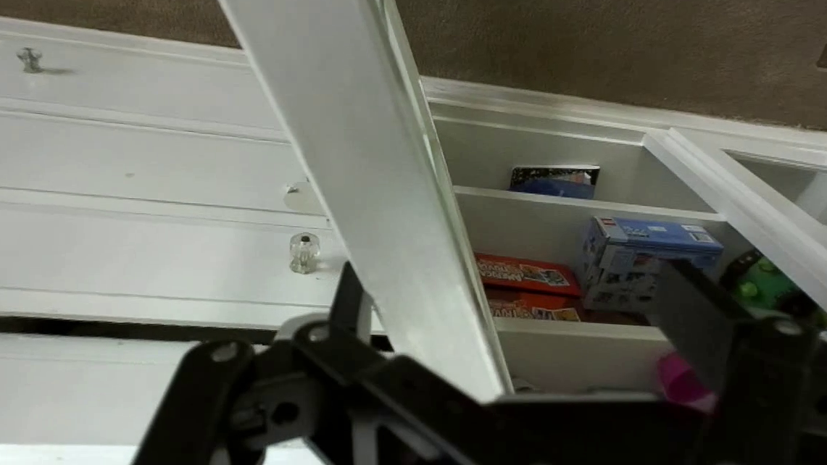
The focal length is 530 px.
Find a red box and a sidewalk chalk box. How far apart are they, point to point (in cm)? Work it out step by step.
Red box: pixel (517, 274), depth ≈ 83.3 cm
Sidewalk chalk box: pixel (630, 245), depth ≈ 79.5 cm
Difference across the image ≈ 16.9 cm
Depth difference = 83.3 - 79.5 = 3.8 cm
Distance = sqrt(difference across the image^2 + depth difference^2) = sqrt(16.9^2 + 3.8^2) = 17.3 cm
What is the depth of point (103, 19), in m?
1.00
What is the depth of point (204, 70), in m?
0.92
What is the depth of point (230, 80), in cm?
90.1
